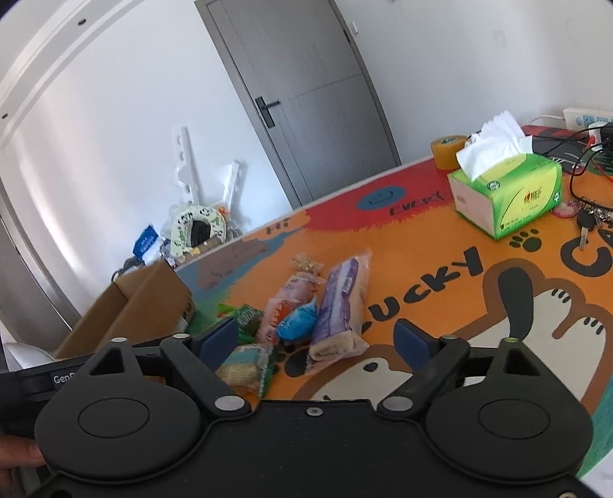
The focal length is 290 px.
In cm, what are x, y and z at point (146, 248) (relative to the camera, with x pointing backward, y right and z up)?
(-190.4, -127.9, 3.3)

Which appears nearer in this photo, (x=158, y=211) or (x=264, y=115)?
(x=264, y=115)

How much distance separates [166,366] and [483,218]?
0.323 meters

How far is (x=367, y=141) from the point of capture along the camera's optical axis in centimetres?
187.6

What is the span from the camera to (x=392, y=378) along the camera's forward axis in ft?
0.665

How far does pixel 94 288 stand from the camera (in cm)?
211.6

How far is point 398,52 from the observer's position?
111.2 centimetres

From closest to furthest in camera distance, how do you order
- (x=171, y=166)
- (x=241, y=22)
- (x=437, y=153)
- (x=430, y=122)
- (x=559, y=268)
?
(x=559, y=268) → (x=437, y=153) → (x=430, y=122) → (x=241, y=22) → (x=171, y=166)

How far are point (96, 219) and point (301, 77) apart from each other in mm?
1930

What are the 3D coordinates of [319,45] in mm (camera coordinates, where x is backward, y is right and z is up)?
(-1535, 32, 1381)

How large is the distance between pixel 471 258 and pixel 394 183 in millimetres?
288

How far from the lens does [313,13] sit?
1417mm

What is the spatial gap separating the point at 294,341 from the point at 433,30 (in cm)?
113.5

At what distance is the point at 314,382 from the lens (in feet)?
0.754

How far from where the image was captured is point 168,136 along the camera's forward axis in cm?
167.3

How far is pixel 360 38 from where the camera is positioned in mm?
1411

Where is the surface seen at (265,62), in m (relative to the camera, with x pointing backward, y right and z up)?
(-1.555, -0.325, 1.247)

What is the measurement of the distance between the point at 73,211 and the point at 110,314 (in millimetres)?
2250

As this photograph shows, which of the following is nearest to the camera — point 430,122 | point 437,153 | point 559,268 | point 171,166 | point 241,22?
point 559,268

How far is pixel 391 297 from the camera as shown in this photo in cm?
28.1

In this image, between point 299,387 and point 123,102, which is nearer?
point 299,387

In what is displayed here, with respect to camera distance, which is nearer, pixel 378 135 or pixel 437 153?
pixel 437 153

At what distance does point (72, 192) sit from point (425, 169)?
2548mm
